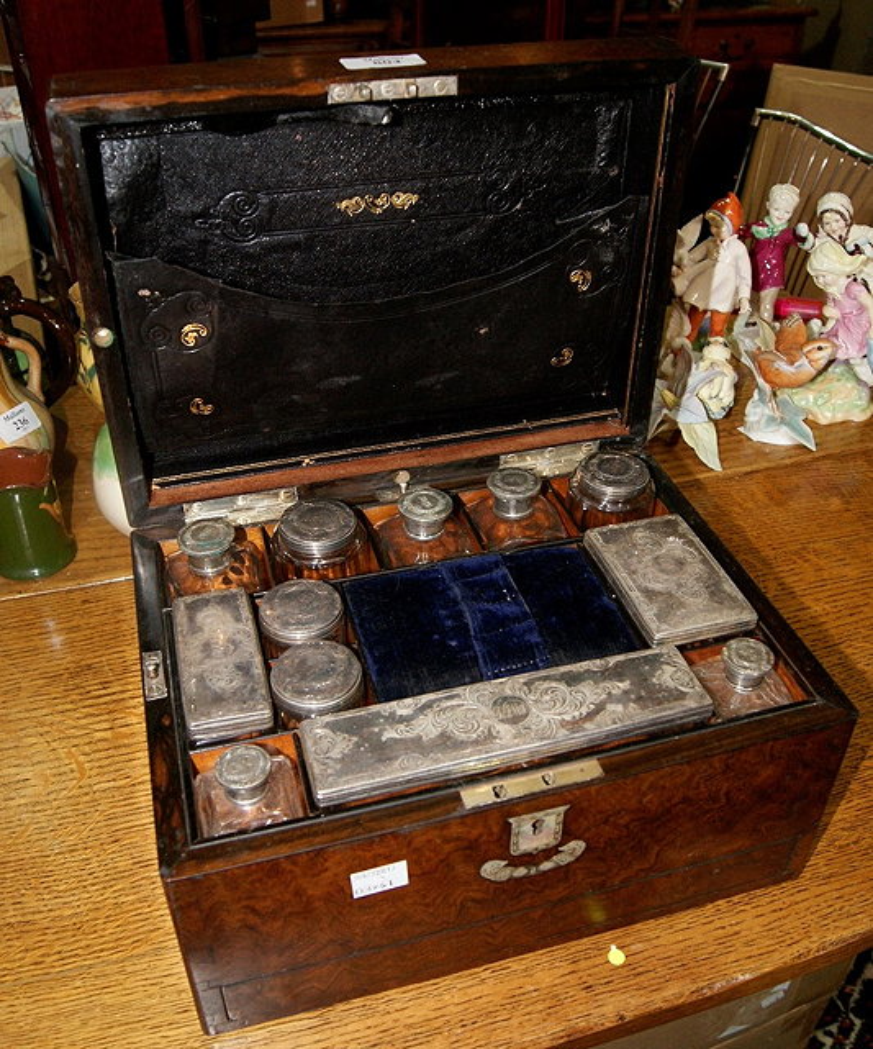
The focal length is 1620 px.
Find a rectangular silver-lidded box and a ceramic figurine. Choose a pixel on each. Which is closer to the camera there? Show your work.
Rectangular silver-lidded box: at (497, 725), depth ≈ 66.2 cm
Ceramic figurine: at (714, 297), depth ≈ 94.1 cm
Compare the depths: 66.2 < 94.1
Answer: rectangular silver-lidded box
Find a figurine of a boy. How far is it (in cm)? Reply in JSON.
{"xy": [772, 246], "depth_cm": 97.7}
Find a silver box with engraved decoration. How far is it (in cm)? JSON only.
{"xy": [669, 581], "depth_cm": 73.6}
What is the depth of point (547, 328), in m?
0.80
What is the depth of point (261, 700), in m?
0.68
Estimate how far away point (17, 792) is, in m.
0.74
